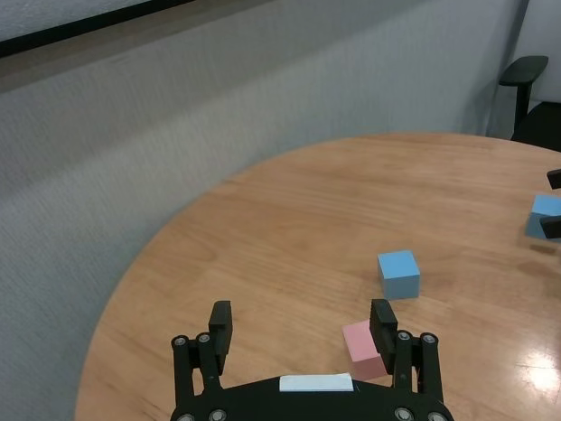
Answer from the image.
**The surface at (150, 194) and the pink block near (363, 350): which is further from the camera?**
The surface at (150, 194) is the more distant one.

**camera to the black chair near (527, 70) distance pls
In cm, please. Round it.**
Looks like 101 cm.

**Which is closer: the surface at (350, 202), the surface at (507, 350)?**
The surface at (507, 350), by the look of it.

**For the surface at (346, 151) and the surface at (414, 294), whose distance to the camera is larger?**
Farther: the surface at (346, 151)

